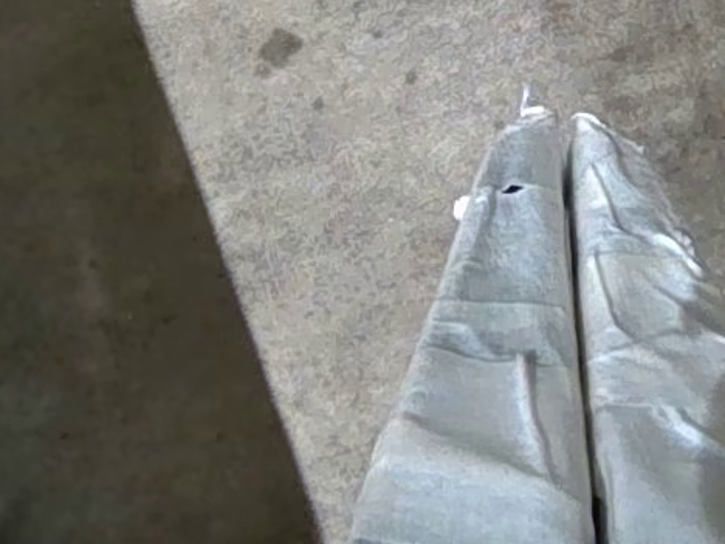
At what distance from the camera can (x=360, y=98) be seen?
0.560 metres

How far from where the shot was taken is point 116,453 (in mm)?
606

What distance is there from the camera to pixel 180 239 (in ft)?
1.920

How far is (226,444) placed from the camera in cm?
59.6

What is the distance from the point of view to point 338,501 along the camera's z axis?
0.590 m

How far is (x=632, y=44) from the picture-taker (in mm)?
533

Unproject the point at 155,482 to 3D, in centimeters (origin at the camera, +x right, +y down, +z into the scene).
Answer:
(-11.7, 12.1, 60.5)

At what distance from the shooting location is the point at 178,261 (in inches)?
23.11

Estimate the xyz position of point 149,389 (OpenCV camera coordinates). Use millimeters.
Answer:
(-121, 67, 599)

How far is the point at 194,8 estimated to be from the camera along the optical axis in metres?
0.568

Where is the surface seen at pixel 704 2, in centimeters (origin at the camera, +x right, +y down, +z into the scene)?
(18.7, -14.7, 52.4)

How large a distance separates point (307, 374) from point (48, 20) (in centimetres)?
24.9

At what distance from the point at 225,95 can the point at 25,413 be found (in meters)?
0.219

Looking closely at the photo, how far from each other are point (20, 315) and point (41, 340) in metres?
0.018

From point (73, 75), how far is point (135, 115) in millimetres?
42

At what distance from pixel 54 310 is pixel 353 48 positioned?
229 mm

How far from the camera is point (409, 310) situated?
57.0cm
